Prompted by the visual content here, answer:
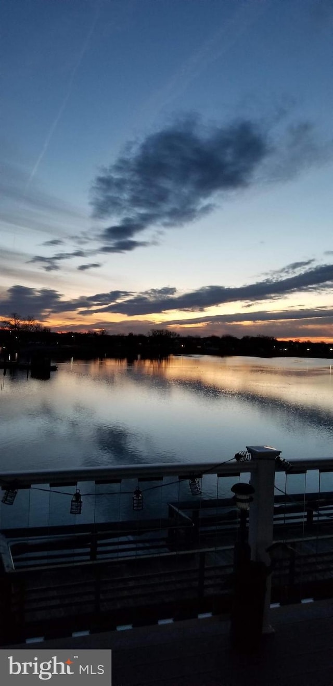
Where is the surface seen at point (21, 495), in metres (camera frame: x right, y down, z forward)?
(-4.92, 5.16, 14.63)

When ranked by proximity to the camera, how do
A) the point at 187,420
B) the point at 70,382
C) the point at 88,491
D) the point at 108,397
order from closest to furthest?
the point at 88,491, the point at 187,420, the point at 108,397, the point at 70,382

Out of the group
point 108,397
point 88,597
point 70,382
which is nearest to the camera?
point 88,597

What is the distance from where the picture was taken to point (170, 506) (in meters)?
7.14

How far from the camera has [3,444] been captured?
2703cm

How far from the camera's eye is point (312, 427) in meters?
35.8

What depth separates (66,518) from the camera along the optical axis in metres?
8.66

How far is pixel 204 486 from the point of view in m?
17.8

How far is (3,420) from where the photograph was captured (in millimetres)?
35281

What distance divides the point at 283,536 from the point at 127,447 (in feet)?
76.9

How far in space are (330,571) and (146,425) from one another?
30093 mm

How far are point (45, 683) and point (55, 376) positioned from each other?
253 feet

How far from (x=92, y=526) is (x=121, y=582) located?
80 cm

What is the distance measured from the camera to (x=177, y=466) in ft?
10.9

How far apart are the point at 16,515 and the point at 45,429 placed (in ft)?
72.5

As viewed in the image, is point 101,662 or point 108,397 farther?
point 108,397

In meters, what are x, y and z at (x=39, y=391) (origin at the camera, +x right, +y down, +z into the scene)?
(-16.24, 6.24, 55.47)

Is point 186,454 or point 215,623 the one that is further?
point 186,454

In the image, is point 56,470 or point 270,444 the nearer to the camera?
point 56,470

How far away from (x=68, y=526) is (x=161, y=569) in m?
1.63

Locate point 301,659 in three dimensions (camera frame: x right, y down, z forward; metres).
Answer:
(0.93, 2.19, 2.99)

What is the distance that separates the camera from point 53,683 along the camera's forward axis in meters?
2.66

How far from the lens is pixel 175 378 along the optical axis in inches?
3078
